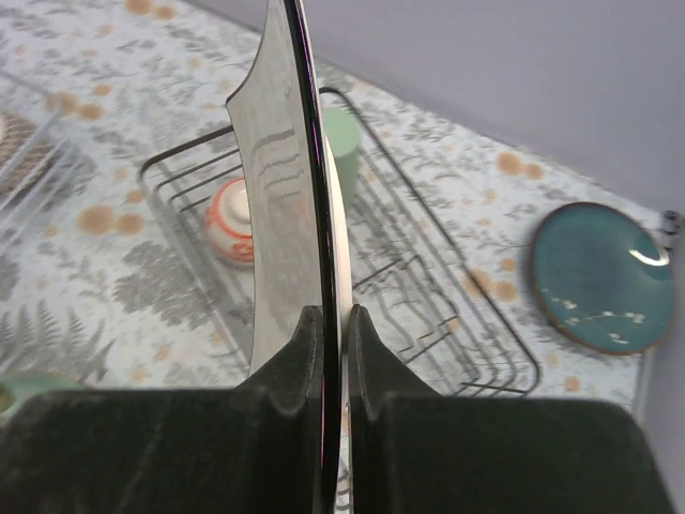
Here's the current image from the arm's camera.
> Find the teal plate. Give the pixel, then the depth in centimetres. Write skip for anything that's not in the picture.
599,276, 58.2 cm
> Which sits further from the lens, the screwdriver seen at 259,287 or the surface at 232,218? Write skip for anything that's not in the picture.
skip
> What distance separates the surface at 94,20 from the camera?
About 61.1 cm.
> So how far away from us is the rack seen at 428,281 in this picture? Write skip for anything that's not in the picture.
About 55.5 cm.
